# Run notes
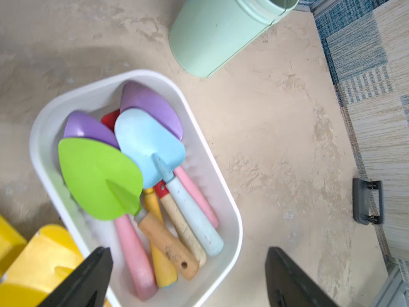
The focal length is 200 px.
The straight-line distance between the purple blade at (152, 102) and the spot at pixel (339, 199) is 514 millimetres.
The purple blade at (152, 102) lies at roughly 218 millimetres from the camera.
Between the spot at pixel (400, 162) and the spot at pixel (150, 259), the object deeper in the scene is the spot at pixel (400, 162).
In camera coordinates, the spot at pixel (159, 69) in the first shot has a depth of 299 millimetres.
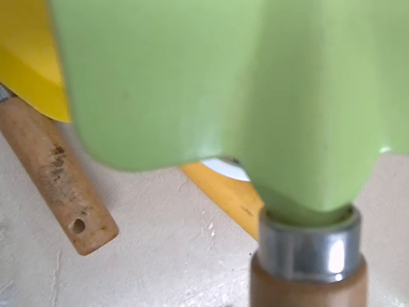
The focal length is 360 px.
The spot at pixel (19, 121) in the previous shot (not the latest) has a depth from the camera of 196 millimetres.
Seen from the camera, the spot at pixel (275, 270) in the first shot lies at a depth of 84 millimetres.
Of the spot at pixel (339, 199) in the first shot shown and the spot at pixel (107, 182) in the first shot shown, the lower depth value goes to the spot at pixel (107, 182) in the first shot shown.
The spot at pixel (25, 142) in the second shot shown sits 200 millimetres from the camera.
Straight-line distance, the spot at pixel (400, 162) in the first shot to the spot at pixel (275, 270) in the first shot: 677 millimetres.
